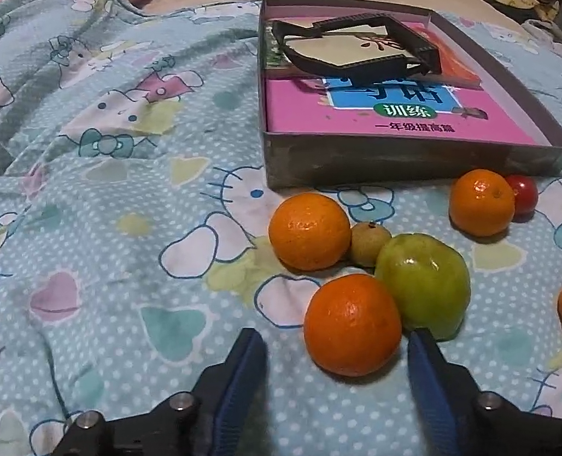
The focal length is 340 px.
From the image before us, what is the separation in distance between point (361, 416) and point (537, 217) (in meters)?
0.171

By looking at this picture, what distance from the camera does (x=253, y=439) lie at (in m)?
0.104

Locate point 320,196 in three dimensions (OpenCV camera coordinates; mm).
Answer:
(19, -15, 160)

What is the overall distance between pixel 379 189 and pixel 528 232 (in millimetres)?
100

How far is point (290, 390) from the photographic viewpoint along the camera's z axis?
0.115 metres

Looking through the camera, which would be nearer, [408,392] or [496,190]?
[408,392]

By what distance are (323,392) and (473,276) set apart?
0.100 m

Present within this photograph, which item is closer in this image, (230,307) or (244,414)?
(244,414)

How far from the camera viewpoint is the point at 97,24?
33.3 centimetres

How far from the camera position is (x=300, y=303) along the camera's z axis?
14.1cm

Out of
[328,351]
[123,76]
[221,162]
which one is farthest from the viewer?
[123,76]

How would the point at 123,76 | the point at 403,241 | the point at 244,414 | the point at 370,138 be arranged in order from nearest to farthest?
1. the point at 244,414
2. the point at 403,241
3. the point at 370,138
4. the point at 123,76

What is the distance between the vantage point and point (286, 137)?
16.6 centimetres

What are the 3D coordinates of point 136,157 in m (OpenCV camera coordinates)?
(-0.100, -0.048, 0.212)

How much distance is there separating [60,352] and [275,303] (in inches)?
4.45

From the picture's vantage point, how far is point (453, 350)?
0.125 metres

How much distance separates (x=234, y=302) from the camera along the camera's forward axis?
5.31 inches

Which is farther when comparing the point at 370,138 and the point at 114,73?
the point at 114,73

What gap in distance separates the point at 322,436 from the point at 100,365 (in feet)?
0.310

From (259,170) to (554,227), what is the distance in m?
0.193

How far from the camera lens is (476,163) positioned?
17.9 cm

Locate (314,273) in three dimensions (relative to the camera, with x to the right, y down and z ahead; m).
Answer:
(0.015, 0.021, 0.154)

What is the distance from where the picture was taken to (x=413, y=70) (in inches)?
9.55
